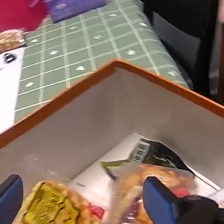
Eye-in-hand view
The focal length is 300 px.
Question: How much extra distance from the camera does the surface at (x=101, y=157) have compared with the surface at (x=215, y=212)?
Answer: Relative to the surface at (x=215, y=212), the surface at (x=101, y=157) is further back by 0.286 m.

Question: What's the z-distance of the surface at (x=174, y=80) from the camera?
Answer: The distance between the camera and the surface at (x=174, y=80) comes out to 0.457 m.

Question: Which is the closer of the two, the surface at (x=222, y=63) or the surface at (x=185, y=124)?
Answer: Of the surface at (x=222, y=63) and the surface at (x=185, y=124), nearest the camera position is the surface at (x=185, y=124).

Question: Please identify which of the surface at (x=13, y=10) and the surface at (x=15, y=199) is nearest the camera.
Answer: Checking the surface at (x=13, y=10) against the surface at (x=15, y=199), the one with less depth is the surface at (x=15, y=199).

